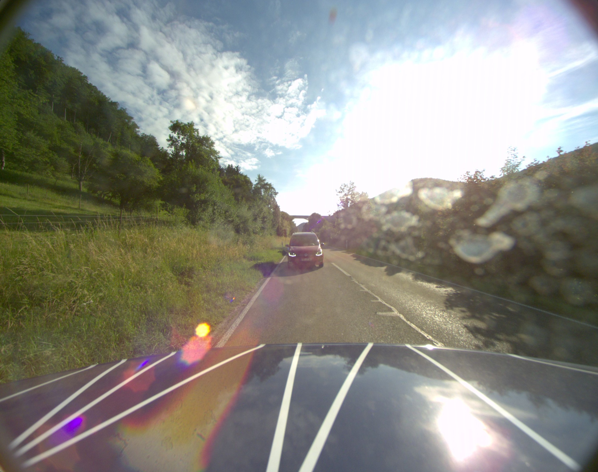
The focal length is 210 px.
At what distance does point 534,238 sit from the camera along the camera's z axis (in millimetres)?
6988

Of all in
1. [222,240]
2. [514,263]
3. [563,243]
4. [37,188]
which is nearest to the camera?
[563,243]

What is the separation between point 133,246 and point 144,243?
429 millimetres

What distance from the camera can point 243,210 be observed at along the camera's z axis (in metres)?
21.9

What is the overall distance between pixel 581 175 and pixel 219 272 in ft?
39.3

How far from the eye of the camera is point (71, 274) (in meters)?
4.38

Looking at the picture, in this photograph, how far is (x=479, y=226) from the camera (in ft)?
26.5

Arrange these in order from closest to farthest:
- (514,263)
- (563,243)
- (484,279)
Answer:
(563,243)
(514,263)
(484,279)

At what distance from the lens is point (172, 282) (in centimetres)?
574

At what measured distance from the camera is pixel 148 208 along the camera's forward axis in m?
31.3

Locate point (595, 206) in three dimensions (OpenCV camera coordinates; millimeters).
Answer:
(7348, -788, 5228)

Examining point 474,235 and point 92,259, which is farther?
point 474,235

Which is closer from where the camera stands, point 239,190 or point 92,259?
point 92,259

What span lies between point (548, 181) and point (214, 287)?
10.5m

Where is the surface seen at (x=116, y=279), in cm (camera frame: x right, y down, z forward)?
(-424, 95, 486)

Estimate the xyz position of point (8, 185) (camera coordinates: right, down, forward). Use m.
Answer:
(-26.37, -4.80, 18.95)

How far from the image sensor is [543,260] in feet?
25.5

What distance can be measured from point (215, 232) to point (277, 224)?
35185 millimetres

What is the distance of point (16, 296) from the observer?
11.4 ft

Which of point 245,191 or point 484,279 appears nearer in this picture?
point 484,279

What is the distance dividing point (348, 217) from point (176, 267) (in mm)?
39883

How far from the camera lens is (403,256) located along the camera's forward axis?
17562 mm

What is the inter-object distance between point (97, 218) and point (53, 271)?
1203 cm
